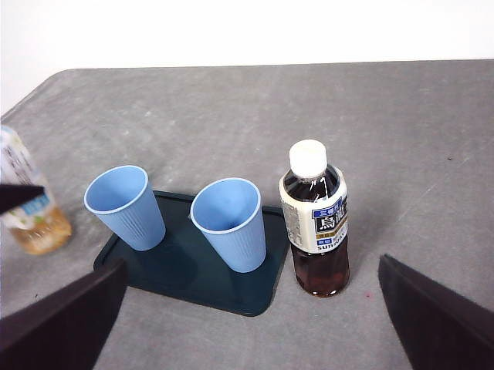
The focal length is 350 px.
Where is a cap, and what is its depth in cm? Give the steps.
Position in the image: (307, 153)
Endpoints: (308, 139), (308, 177)
Size in pixels = 177 − 139 = 38 px
Physical size ≈ 3.3 cm
Depth = focal length × physical size ÷ size in pixels = 350 × 3.3 ÷ 38 = 30.4 cm
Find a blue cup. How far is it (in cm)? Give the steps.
Position in the image: (119, 196)
Endpoints: (99, 175), (164, 232)
Size in pixels = √((164 − 99)² + (232 − 175)²) = 86 px
Physical size ≈ 11.9 cm
Depth = focal length × physical size ÷ size in pixels = 350 × 11.9 ÷ 86 = 48.4 cm
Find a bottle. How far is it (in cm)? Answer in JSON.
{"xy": [312, 188], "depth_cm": 29.7}
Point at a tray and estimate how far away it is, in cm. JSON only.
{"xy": [182, 269], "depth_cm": 47.3}
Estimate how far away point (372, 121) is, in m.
0.611
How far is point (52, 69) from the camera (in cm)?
103.0
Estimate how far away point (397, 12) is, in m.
0.661
